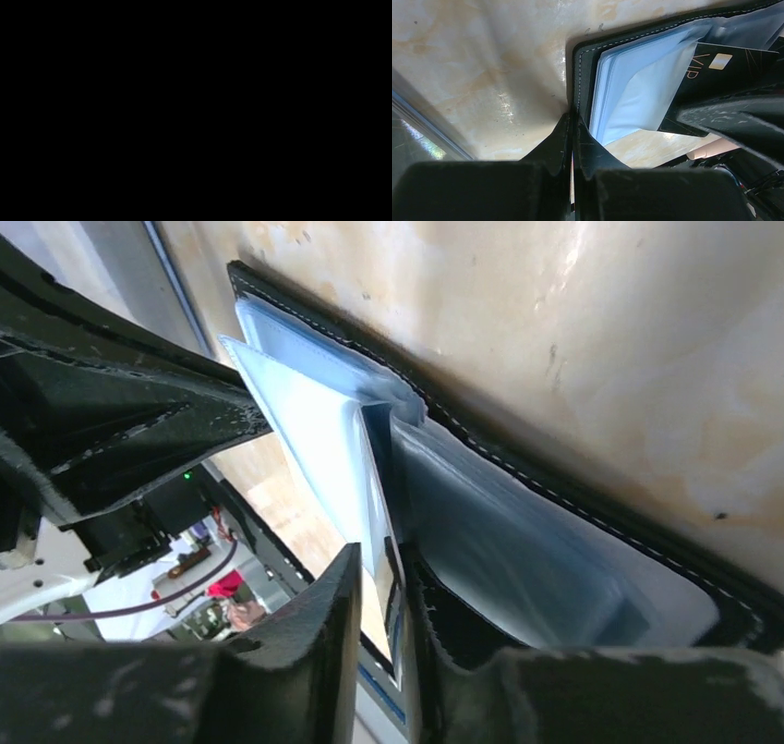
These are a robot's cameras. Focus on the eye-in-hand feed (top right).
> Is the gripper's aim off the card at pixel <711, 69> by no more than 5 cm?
No.
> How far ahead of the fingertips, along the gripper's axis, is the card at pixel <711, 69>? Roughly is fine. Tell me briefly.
About 2 cm.
